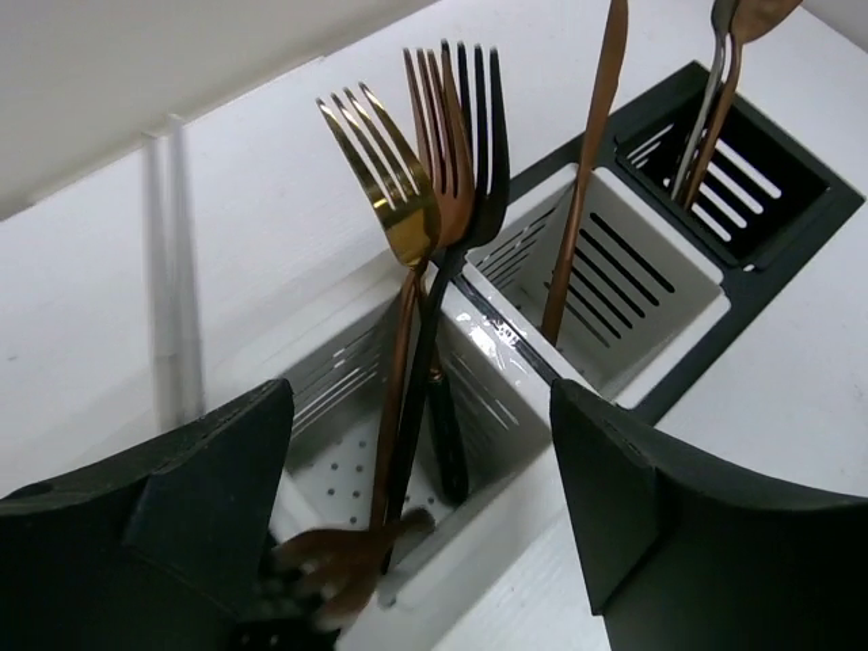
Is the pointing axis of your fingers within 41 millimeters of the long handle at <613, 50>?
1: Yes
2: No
2
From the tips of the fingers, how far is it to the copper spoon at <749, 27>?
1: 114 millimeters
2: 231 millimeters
2
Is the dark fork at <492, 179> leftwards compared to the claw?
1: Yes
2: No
2
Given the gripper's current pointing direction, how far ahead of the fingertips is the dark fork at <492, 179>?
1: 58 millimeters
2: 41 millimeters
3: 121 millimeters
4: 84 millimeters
1
